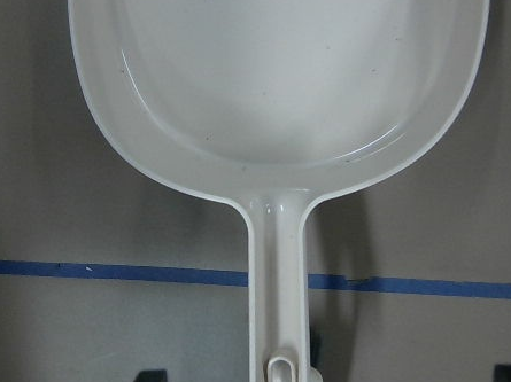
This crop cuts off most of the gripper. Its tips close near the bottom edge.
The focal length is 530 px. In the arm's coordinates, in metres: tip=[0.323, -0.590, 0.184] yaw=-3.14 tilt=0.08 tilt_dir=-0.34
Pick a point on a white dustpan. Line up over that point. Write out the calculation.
White dustpan: at (276, 60)
Where the gripper would land: (333, 256)
Gap right in the image ≈ -0.033 m
Gap up in the image ≈ 0.125 m
Image right, in the arm's axes = (cos(yaw), sin(yaw)) = (cos(-3.14), sin(-3.14)) = (-1.000, -0.002)
Image up, in the arm's axes = (-sin(yaw), cos(yaw)) = (0.002, -1.000)
Move = gap right · image right + gap up · image up = -0.033 · (-1.000, -0.002) + 0.125 · (0.002, -1.000) = (0.033, -0.125) m
New position = tip + move = (0.323, -0.590) + (0.033, -0.125) = (0.356, -0.715) m
Length of the move = √(0.033² + (-0.125)²) = 0.129 m
Lined up to begin with (within 0.02 m)? 0.129 ≥ 0.02, so no
